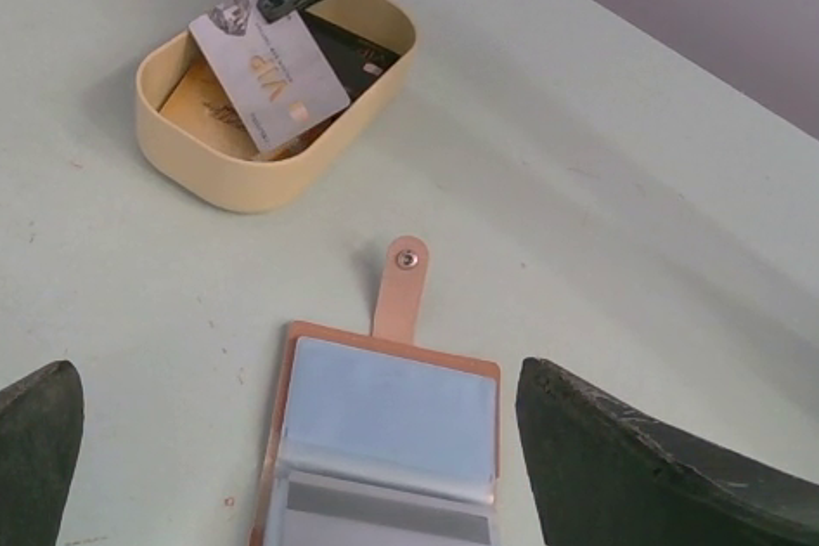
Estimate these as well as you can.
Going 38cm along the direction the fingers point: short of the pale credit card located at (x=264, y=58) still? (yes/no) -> no
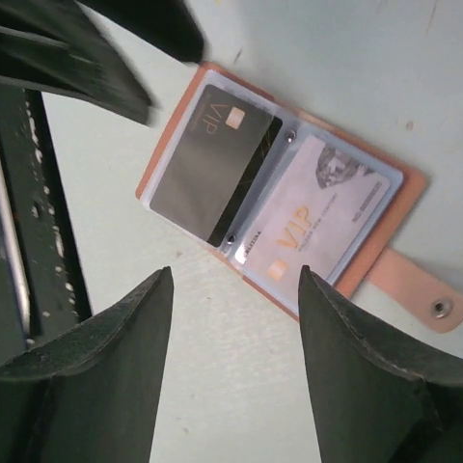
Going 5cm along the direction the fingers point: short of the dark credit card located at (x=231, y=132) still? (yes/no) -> yes
